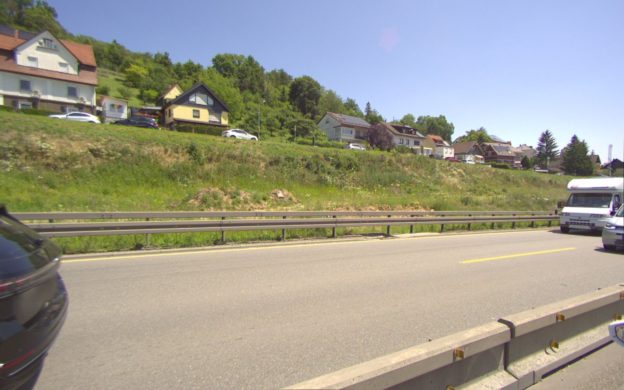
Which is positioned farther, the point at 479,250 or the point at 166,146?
the point at 166,146

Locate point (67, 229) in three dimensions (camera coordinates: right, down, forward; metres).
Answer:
(-1.60, 0.20, 2.07)

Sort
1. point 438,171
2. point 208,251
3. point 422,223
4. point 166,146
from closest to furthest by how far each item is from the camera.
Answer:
1. point 208,251
2. point 422,223
3. point 166,146
4. point 438,171

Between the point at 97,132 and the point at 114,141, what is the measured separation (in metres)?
1.84

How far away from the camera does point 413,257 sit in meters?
7.69

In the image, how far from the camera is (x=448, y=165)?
170 feet

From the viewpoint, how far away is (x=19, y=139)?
71.4 feet

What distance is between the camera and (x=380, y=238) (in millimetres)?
10739

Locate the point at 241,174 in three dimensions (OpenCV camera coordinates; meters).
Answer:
(-6.25, -1.90, 27.40)

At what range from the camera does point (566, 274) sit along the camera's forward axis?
6.45m

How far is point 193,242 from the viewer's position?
9032 mm

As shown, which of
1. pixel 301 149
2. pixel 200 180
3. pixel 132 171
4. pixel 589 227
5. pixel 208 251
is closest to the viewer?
pixel 208 251

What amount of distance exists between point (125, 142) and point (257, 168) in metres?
11.2

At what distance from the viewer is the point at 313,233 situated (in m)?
11.2

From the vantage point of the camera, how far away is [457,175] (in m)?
49.1

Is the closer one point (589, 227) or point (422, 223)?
point (422, 223)

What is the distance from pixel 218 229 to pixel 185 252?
71.1 inches

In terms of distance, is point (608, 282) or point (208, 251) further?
point (208, 251)

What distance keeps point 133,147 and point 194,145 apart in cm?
485

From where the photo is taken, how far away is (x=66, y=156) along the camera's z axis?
2211cm

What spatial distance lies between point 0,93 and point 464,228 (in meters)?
51.5

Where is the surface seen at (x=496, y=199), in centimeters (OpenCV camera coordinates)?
(1584, 13, 2780)

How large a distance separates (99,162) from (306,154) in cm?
1959
